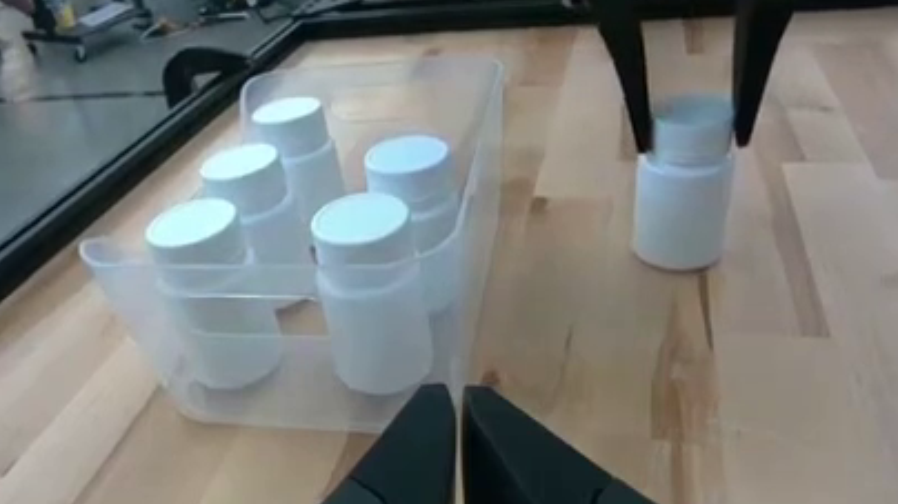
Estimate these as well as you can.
the round cap seen at (243, 174) how wide
(in meters) Number only.
0.033
Checking: how far is the round cap seen at (243, 174) from my camera right now? (in meters) Number only.
0.300
